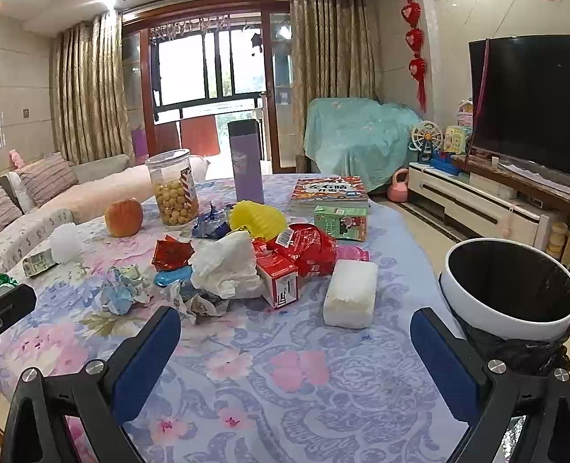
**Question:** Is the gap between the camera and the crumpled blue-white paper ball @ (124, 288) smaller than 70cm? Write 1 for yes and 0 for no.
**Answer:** 1

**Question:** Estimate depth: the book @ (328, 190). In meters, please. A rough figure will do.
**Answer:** 0.55m.

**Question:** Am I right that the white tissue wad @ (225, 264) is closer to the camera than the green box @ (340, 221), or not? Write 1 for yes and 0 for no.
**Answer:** 1

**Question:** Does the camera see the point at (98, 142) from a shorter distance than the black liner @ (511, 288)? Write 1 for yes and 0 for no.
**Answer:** 0

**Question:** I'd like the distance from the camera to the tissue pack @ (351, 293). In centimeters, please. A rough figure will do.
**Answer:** 25cm.

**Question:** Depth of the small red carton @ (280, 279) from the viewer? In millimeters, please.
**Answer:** 266mm.

